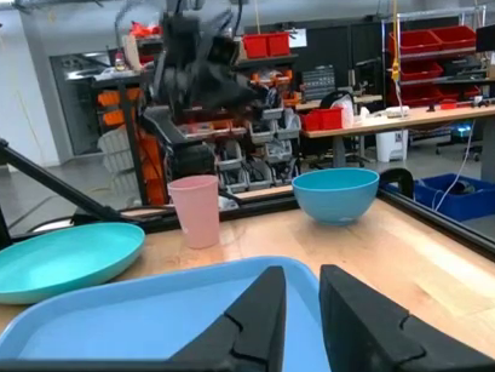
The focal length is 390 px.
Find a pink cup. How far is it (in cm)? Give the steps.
Pixel: (205, 235)
Edges: (192, 176), (195, 247)
Size in the image = √((195 - 192)² + (247 - 176)²) = 71 px
Physical size ≈ 13.0 cm
Distance = focal length · physical size / size in the image = 390 · 13.0 / 71 = 71.4 cm
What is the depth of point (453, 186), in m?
2.823
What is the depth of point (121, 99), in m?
2.491
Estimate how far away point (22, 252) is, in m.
0.669
